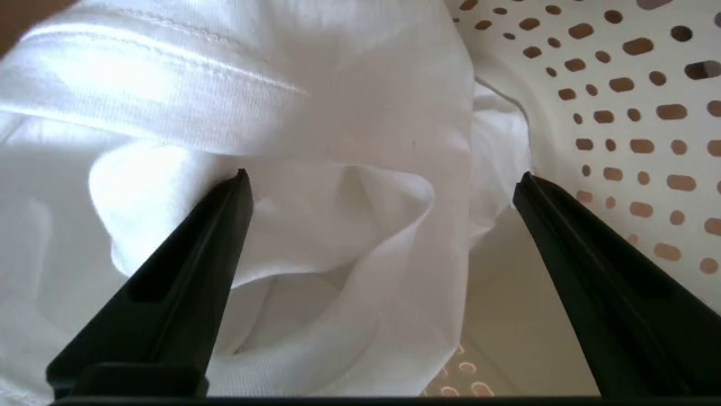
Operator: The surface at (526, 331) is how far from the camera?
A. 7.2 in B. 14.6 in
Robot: B.
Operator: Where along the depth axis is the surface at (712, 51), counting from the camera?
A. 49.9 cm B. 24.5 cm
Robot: B.
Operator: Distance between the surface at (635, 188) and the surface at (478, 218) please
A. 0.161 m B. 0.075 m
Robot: A.
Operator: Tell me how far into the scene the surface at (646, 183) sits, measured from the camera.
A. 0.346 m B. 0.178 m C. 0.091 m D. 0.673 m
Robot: A.
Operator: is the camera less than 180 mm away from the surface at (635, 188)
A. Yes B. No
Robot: B.
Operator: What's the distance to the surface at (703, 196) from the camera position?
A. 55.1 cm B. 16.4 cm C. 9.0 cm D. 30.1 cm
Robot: D.
